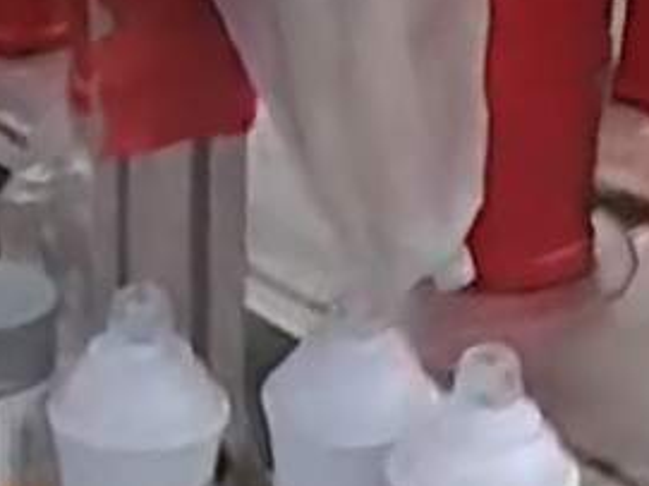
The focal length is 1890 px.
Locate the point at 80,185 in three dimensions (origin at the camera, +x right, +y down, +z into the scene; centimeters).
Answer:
(-9.6, -2.2, 73.6)

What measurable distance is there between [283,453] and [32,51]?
1.909 feet

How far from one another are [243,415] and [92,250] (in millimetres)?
107

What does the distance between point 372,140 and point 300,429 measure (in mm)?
115

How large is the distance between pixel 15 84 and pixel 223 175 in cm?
44.7

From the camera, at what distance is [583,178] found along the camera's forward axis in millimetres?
844

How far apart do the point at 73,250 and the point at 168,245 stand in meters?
0.109

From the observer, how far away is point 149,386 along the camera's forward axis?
0.583m

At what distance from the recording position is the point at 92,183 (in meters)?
0.735

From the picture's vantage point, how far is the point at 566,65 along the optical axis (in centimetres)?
82.5

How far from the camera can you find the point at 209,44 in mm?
619

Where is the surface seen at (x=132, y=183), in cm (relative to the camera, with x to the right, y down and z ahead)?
(-6.5, -2.0, 63.7)

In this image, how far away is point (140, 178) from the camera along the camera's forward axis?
2.092 feet

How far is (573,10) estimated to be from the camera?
0.811m

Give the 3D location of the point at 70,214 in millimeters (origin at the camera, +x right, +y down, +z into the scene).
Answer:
(-100, -11, 745)

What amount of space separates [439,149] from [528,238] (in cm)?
29.2

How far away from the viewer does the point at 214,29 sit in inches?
24.22

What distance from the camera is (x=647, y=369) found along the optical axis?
783 mm
